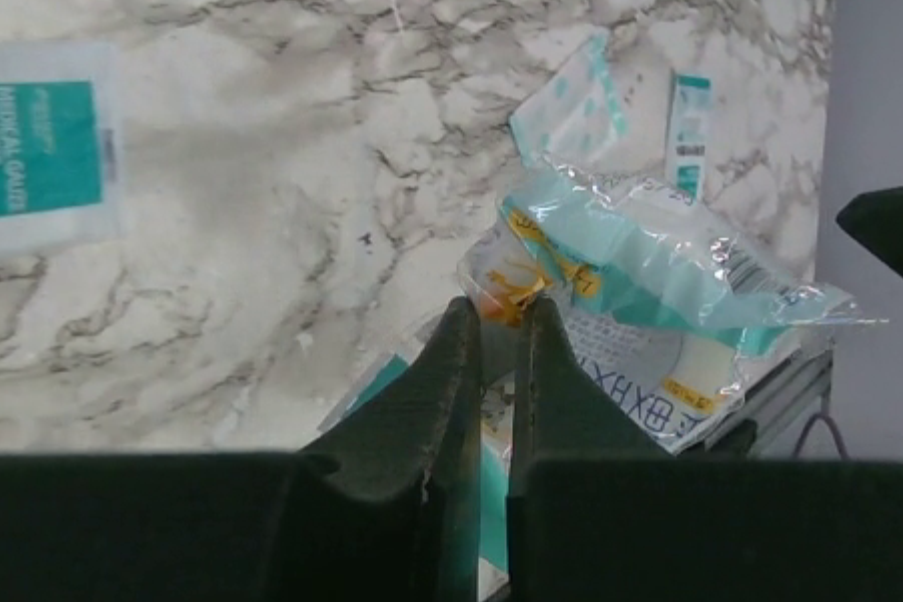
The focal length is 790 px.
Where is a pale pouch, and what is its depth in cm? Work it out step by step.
Pixel: (9, 137)
Opposite edges: (9, 42), (9, 254)
Size in pixels = 254 - 42 = 212 px
Physical size ≈ 5.8 cm
Distance from the camera = focal length · physical size / size in pixels = 790 · 5.8 / 212 = 21.6 cm
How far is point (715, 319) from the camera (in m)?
0.134
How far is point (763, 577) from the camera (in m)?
0.030
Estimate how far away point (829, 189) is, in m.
0.825
